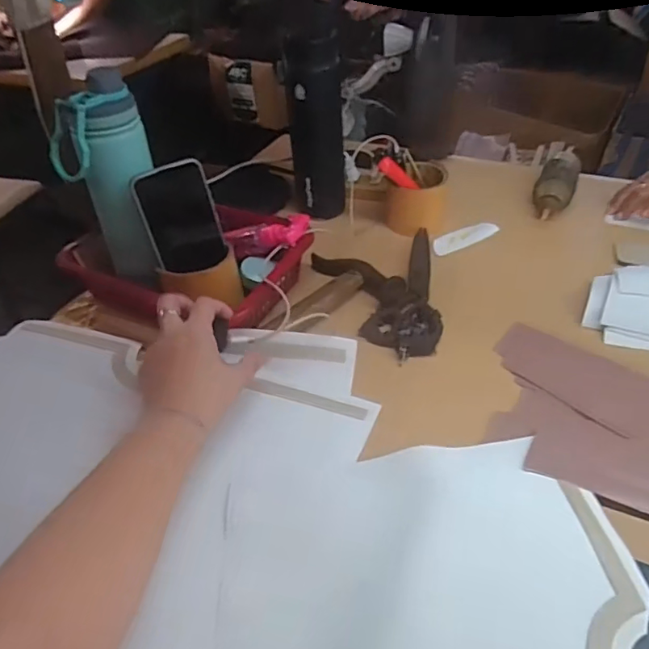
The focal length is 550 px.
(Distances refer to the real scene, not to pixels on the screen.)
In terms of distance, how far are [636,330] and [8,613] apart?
1.942 feet

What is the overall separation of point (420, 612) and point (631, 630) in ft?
0.452

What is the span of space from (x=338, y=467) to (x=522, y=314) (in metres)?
0.285

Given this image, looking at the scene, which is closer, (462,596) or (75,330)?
(462,596)

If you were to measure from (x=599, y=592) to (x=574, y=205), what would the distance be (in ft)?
1.810

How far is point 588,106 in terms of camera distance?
83.90 inches

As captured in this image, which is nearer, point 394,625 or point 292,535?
point 394,625

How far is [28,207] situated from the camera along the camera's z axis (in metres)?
1.688

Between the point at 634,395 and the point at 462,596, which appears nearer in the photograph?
the point at 462,596

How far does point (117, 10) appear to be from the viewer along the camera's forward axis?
186.9 cm

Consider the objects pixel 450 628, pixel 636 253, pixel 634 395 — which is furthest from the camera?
pixel 636 253

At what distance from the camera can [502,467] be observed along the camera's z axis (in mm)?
469

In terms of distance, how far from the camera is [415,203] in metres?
0.726

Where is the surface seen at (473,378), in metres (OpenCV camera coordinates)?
(0.152, 0.055, 0.558)

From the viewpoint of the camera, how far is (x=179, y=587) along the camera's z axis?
0.405m

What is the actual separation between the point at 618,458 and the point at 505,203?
1.366ft

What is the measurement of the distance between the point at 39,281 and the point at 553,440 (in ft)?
5.698

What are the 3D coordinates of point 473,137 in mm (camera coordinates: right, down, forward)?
(339, -425, 1244)

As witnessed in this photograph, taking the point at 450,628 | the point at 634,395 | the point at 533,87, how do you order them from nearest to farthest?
the point at 450,628 → the point at 634,395 → the point at 533,87

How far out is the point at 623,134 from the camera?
5.578 feet

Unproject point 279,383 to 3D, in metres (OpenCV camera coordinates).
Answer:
(-0.043, 0.056, 0.525)

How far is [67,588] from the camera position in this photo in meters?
0.293

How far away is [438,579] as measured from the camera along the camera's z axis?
0.406 meters
